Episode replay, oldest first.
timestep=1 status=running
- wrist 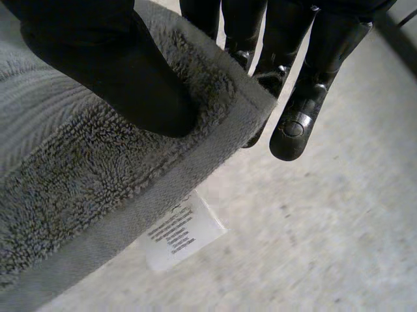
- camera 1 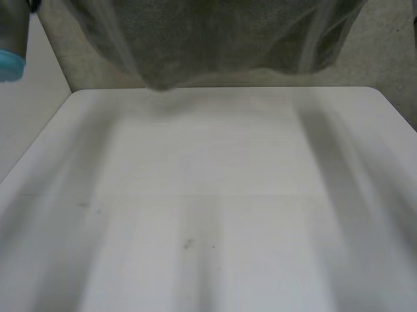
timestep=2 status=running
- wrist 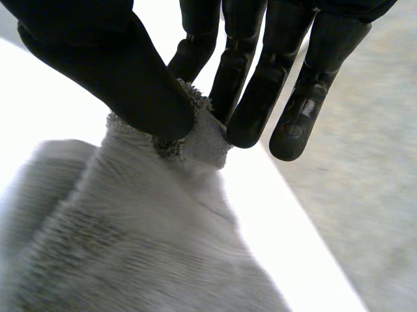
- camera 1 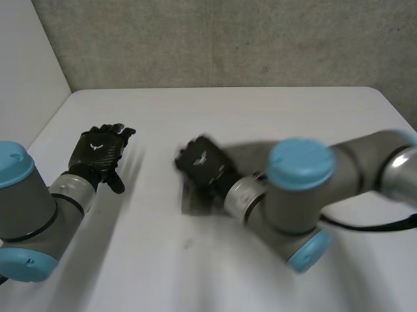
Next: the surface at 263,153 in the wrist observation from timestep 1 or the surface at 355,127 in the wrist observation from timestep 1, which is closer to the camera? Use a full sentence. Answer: The surface at 263,153 in the wrist observation from timestep 1 and the surface at 355,127 in the wrist observation from timestep 1 differ in depth, and the closer of them is the surface at 263,153 in the wrist observation from timestep 1.
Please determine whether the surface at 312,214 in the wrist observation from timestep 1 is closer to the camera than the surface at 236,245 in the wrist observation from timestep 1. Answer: no
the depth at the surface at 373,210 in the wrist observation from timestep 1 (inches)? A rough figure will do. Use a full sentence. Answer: From the lens, the surface at 373,210 in the wrist observation from timestep 1 is about 29 inches away.
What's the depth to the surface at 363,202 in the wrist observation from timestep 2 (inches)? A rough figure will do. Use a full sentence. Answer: The camera sees the surface at 363,202 in the wrist observation from timestep 2 at a depth of 22 inches.
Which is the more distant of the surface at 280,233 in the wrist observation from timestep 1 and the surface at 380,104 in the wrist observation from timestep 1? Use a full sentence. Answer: Of the surface at 280,233 in the wrist observation from timestep 1 and the surface at 380,104 in the wrist observation from timestep 1, the one sitting further away is the surface at 380,104 in the wrist observation from timestep 1.
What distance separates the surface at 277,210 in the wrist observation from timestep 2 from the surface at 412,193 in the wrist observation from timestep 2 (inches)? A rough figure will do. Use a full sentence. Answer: In the real scene, the surface at 277,210 in the wrist observation from timestep 2 and the surface at 412,193 in the wrist observation from timestep 2 are separated by 11 inches, point to point.
